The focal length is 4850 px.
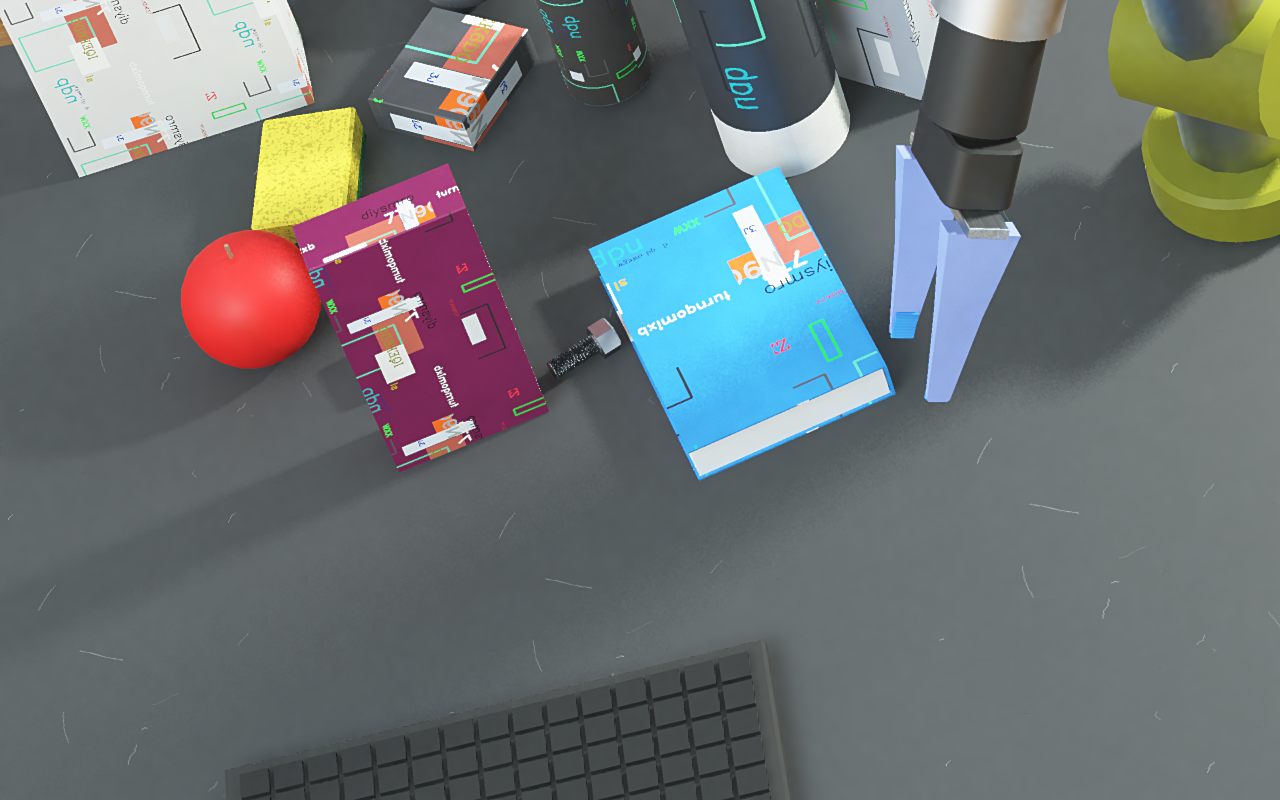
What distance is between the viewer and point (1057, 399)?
2.653 m

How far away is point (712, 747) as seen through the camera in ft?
8.325

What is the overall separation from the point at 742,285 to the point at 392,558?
0.820 feet

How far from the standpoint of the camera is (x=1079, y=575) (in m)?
2.572

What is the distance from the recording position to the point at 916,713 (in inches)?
100.00

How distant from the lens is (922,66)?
2796 mm

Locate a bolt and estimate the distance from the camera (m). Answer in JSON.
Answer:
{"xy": [587, 348], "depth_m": 2.746}

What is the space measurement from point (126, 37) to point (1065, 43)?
1.823ft

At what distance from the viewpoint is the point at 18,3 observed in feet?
9.343

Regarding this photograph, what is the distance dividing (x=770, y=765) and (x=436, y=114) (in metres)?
0.538

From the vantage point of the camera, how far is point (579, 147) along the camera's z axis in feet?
9.411

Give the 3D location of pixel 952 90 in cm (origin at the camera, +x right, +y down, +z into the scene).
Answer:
(15.2, -15.0, 235.3)

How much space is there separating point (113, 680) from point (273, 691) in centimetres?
9.7

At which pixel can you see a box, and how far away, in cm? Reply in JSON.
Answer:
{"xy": [453, 78], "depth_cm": 289.4}

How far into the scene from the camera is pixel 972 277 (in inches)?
93.80

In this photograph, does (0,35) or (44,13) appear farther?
(0,35)

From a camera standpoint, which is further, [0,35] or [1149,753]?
[0,35]

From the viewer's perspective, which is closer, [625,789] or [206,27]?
[625,789]

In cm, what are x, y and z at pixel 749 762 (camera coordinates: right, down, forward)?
(5.7, 18.9, 252.5)
